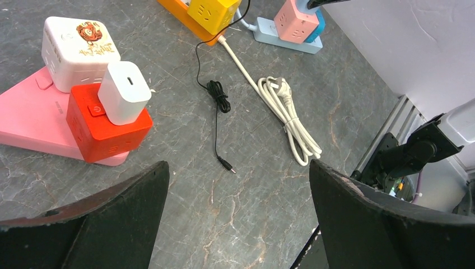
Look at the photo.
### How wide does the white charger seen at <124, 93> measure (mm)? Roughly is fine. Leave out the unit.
47

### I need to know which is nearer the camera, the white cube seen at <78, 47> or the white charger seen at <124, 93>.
white charger

